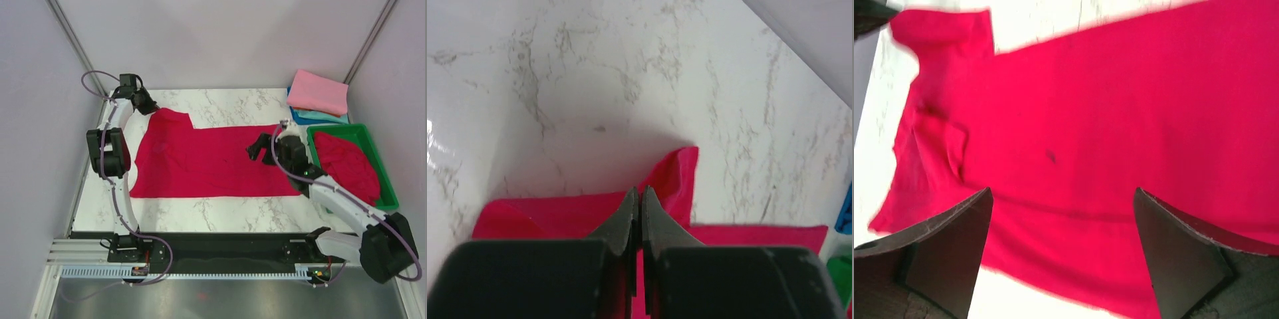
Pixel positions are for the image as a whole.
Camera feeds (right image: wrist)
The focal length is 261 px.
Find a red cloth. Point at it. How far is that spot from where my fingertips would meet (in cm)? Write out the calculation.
Where the fingertips would meet: pixel (1061, 196), depth ≈ 14.9 cm
Red cloth: pixel (1073, 133), depth ≈ 32.5 cm
Forward = object depth − fingertip depth = 32.5 − 14.9 = 17.6 cm
Right of the fingertips ≈ 1.2 cm
Down from the fingertips ≈ -5.4 cm
Straight-line distance = √(forward² + right² + down²) = √(17.6² + 1.2² + (-5.4)²) = 18.4 cm
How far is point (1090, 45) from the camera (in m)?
0.34
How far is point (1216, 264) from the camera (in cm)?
6.8
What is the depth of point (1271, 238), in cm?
21.5
